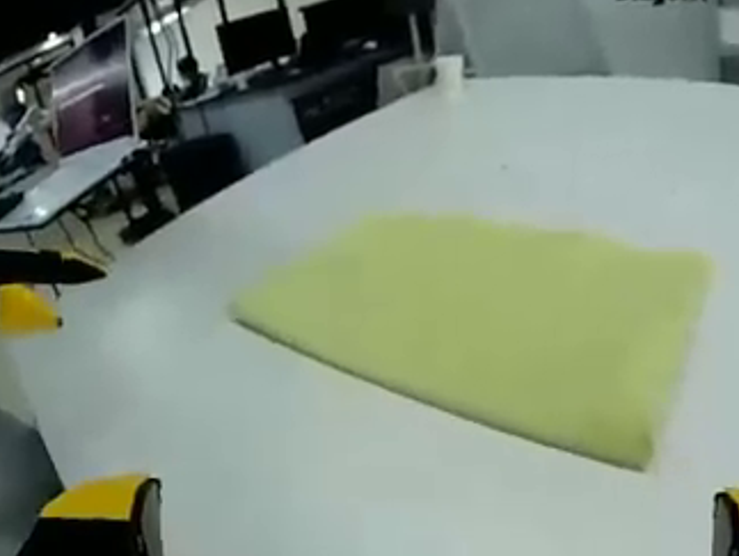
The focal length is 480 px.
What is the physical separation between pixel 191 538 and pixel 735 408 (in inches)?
13.06

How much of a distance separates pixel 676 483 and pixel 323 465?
0.20 metres

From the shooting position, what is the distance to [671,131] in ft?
1.93

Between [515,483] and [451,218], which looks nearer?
[515,483]

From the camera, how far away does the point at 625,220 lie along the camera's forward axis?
0.41 metres

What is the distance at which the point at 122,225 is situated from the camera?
3559 millimetres

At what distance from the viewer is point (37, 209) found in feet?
2.24

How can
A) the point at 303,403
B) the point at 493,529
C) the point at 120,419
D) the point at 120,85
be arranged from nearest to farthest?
the point at 493,529
the point at 303,403
the point at 120,419
the point at 120,85

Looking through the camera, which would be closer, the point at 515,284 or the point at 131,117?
the point at 515,284

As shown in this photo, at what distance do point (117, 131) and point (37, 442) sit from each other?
597 mm

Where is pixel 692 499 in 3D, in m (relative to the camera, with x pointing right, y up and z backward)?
(0.156, -0.113, -0.184)

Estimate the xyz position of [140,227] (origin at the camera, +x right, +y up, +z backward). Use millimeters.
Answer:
(-1690, 358, -3281)

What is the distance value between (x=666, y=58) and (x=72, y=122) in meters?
2.63

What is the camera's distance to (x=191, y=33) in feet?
16.51

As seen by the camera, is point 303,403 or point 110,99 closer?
point 303,403

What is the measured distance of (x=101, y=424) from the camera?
1.187 feet

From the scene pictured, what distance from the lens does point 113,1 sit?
490.4 cm

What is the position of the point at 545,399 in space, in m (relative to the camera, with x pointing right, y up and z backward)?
(0.102, -0.072, -0.266)

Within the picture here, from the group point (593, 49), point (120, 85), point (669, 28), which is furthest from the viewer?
point (669, 28)

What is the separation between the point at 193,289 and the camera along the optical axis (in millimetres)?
531

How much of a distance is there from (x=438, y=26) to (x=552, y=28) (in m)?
1.55

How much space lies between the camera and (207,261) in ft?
1.91
